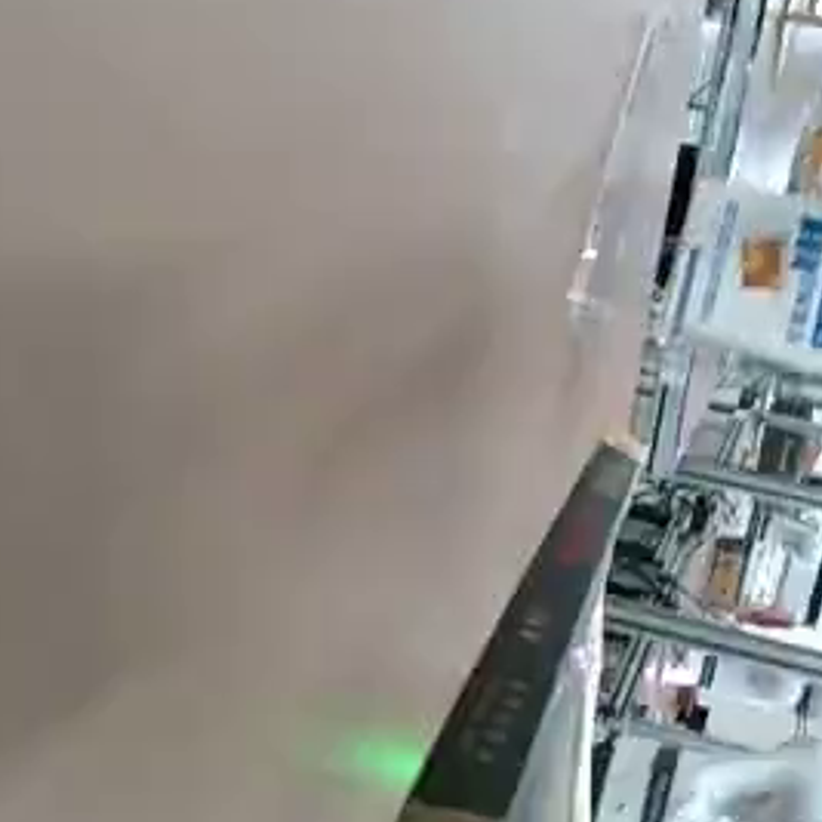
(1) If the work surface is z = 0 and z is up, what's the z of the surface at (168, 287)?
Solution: 0.000 meters
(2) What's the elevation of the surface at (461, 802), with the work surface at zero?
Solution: 0.230 meters
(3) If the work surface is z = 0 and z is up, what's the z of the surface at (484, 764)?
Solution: 0.230 meters
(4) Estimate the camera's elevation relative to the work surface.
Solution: 0.256 meters
